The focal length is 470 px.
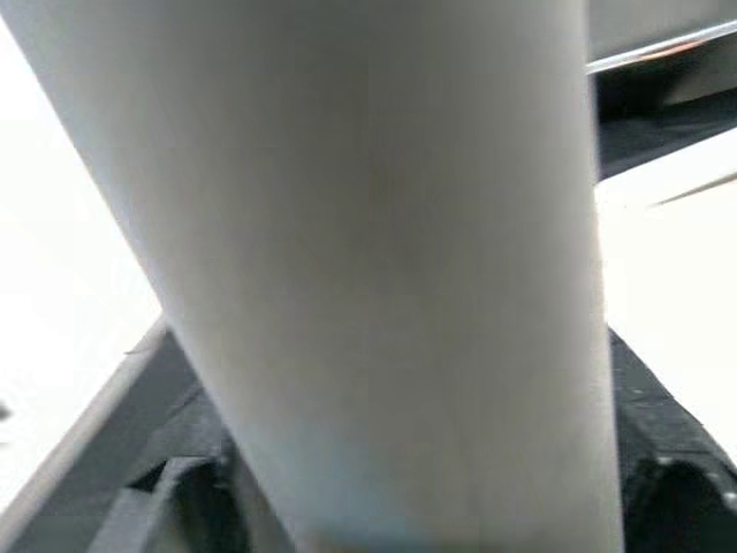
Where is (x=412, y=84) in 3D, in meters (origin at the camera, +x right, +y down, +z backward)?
(0.004, -0.017, -0.043)

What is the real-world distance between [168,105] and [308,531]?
56 mm

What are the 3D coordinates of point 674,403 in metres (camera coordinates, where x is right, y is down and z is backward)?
(0.042, 0.018, -0.063)

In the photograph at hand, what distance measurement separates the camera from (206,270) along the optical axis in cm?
5.1

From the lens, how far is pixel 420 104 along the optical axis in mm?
43

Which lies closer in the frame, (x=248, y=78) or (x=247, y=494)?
(x=248, y=78)

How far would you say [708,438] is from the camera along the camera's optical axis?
0.061m

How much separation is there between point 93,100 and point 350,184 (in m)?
0.028

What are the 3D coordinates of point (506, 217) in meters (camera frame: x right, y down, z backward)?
(0.014, -0.006, -0.049)

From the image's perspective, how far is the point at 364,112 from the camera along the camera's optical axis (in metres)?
0.043

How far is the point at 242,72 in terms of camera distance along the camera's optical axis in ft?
0.135

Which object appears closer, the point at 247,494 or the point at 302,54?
the point at 302,54

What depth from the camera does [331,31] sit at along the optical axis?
39mm

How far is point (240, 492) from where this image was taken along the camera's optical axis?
61 mm

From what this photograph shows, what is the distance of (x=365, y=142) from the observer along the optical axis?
0.044 metres

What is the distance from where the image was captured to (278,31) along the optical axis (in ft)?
0.128

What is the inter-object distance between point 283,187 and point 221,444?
3.7 cm

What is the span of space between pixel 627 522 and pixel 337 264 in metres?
0.054
